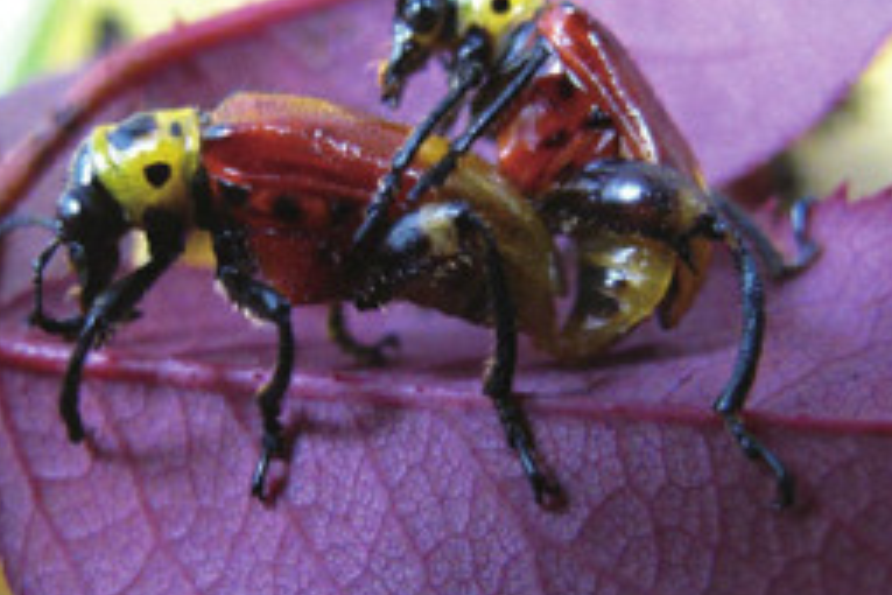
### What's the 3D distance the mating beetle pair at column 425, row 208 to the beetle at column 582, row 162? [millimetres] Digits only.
7

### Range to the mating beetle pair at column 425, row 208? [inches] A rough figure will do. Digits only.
2

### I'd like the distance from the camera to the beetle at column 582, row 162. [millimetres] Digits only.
54

